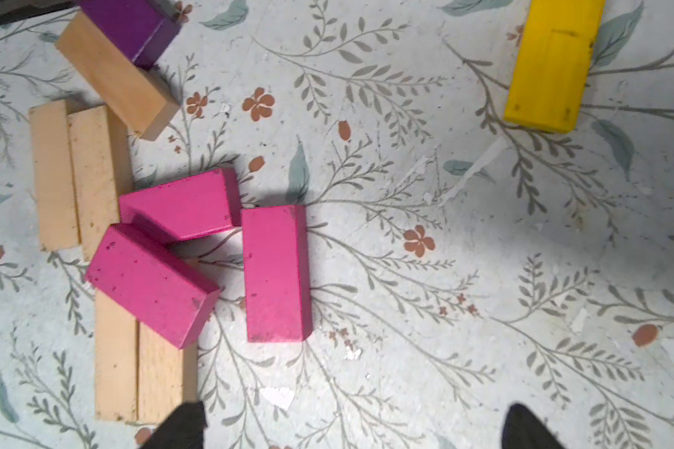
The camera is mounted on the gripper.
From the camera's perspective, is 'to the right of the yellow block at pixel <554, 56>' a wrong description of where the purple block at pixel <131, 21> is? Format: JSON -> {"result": "yes"}
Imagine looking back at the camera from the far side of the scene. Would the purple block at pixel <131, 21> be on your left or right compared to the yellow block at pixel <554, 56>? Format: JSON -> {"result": "right"}
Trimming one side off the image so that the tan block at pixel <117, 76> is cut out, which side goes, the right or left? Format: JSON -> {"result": "left"}
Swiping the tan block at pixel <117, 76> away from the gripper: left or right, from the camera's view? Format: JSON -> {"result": "left"}
